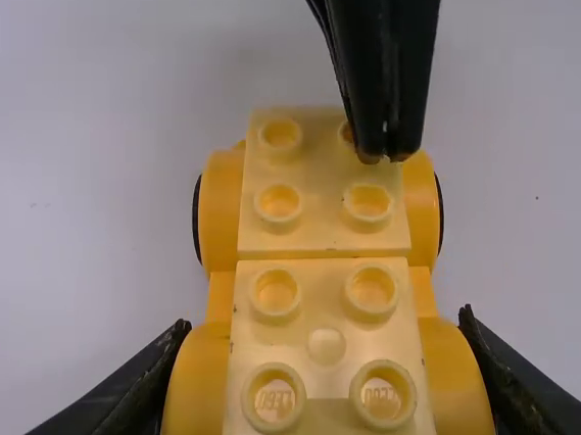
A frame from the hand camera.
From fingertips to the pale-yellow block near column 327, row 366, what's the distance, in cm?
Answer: It measures 3.0 cm.
